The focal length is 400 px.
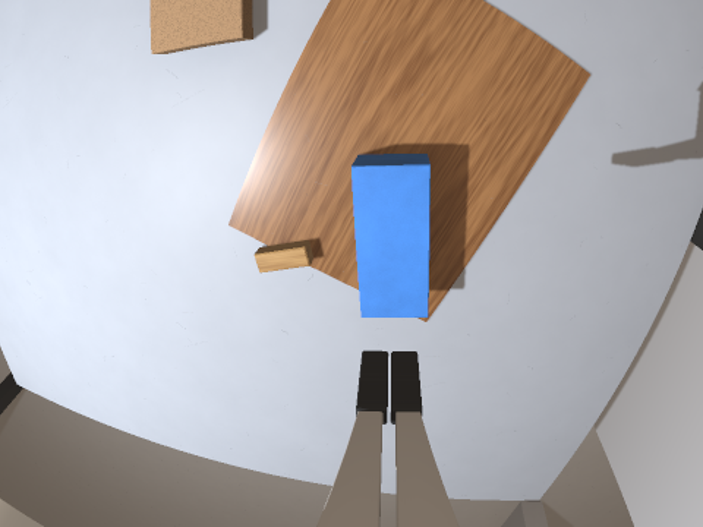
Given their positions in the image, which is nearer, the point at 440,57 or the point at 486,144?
the point at 440,57

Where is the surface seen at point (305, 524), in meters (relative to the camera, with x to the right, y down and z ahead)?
(-0.279, 1.373, 1.827)

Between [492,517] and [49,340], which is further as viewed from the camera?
[492,517]

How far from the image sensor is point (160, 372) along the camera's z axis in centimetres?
49.4

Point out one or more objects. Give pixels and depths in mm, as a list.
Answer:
- block (393, 233): 314 mm

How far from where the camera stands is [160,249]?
40.8 cm

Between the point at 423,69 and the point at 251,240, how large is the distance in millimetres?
224

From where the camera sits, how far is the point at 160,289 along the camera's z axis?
0.431 metres

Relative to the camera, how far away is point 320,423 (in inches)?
19.46

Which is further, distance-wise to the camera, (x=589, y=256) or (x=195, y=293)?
(x=195, y=293)

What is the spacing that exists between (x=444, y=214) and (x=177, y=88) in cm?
27.4

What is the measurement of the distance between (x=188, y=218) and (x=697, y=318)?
0.725 meters

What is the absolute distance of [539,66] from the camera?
28.1cm

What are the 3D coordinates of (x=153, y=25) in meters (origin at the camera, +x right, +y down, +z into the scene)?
(-0.178, -0.203, 0.282)

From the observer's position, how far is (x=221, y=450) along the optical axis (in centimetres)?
55.4

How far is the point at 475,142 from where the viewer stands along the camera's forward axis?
318 mm

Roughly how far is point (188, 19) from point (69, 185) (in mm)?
245

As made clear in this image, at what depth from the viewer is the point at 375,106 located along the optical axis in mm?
317
